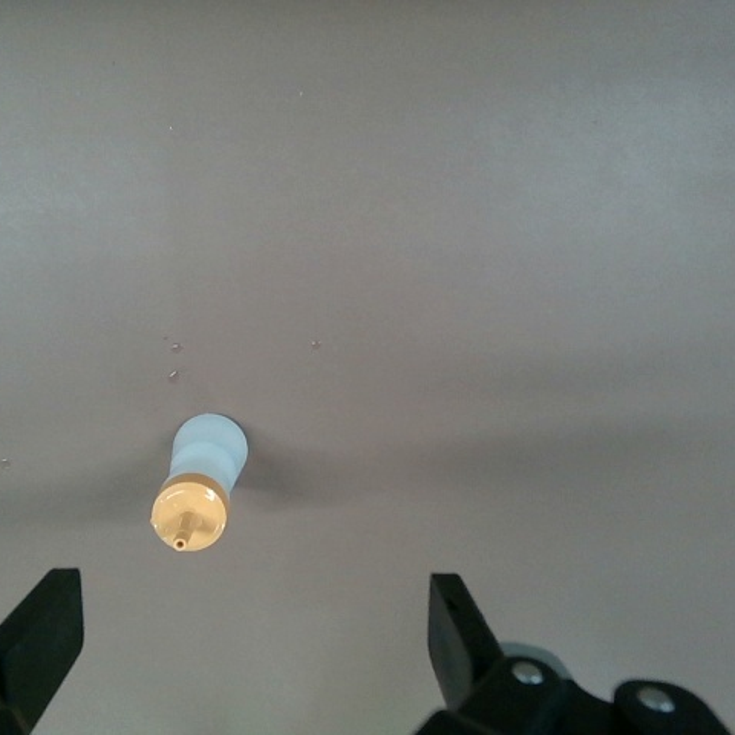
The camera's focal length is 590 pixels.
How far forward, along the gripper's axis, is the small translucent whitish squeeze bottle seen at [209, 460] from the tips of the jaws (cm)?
29.9 centimetres.
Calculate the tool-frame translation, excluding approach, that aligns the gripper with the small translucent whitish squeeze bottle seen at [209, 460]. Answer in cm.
Left 5.7 centimetres / down 4.6 centimetres.
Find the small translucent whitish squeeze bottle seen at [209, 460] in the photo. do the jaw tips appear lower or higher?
Lower.
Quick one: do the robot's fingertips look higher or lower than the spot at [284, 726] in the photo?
Higher.
